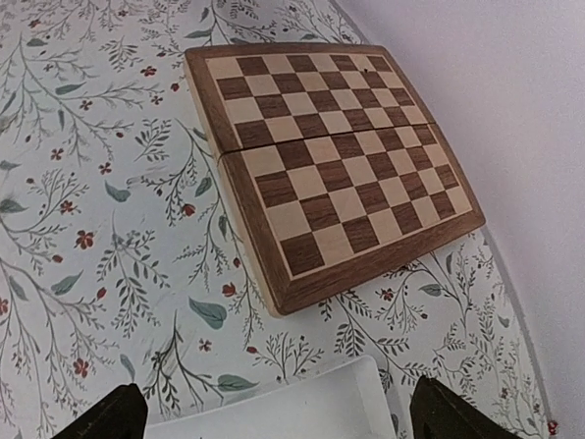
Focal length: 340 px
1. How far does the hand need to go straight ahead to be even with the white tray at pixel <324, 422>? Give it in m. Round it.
approximately 0.10 meters
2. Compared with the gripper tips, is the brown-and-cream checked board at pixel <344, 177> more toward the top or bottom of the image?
top
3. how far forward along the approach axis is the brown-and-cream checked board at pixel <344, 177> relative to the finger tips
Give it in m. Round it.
approximately 0.24 meters
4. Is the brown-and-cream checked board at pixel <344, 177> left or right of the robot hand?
right
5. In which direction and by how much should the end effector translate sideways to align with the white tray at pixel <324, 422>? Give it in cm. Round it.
right: 4 centimeters
